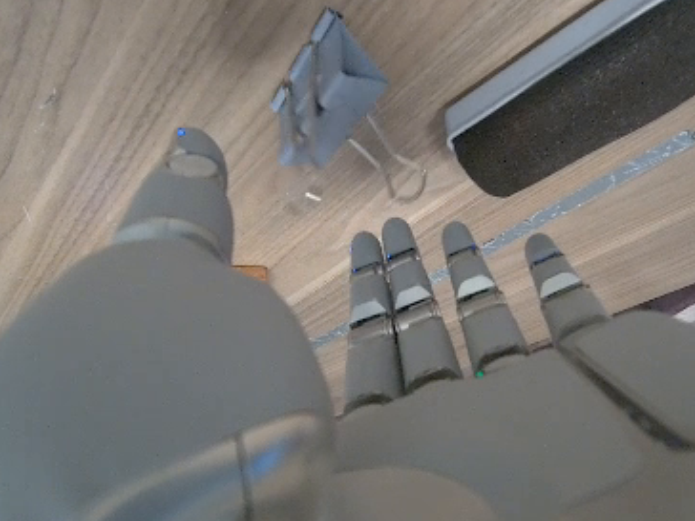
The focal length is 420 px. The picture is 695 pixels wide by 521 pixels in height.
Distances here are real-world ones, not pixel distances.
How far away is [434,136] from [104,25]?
14.6 cm

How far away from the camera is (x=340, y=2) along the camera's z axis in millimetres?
169

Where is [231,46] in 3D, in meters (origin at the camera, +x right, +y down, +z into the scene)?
(-0.044, -0.078, 0.182)

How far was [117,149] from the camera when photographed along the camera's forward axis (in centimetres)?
22.2

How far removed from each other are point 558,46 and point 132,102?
0.18m

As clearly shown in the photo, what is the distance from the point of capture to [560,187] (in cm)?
27.0

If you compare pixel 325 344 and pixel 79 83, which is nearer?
pixel 79 83

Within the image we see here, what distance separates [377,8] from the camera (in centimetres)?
17.0

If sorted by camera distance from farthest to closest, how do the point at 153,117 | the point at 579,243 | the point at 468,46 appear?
the point at 579,243, the point at 153,117, the point at 468,46

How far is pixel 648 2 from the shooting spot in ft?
0.49

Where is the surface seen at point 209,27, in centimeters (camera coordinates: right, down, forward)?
(-5.1, -8.1, 17.5)

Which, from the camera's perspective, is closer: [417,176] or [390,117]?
[390,117]

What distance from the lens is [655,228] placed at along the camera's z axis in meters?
0.32

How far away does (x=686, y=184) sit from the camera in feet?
0.90

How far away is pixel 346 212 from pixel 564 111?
0.14 m

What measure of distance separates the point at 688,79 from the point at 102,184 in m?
0.28

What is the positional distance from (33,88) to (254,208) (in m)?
0.11

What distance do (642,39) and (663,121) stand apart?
0.10 meters

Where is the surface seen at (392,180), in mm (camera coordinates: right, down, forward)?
(28, -43, 253)

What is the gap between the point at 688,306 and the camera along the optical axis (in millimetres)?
426

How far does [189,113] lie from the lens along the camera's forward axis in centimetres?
20.8

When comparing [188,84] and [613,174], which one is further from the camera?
[613,174]

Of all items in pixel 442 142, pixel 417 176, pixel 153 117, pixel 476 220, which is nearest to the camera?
pixel 153 117
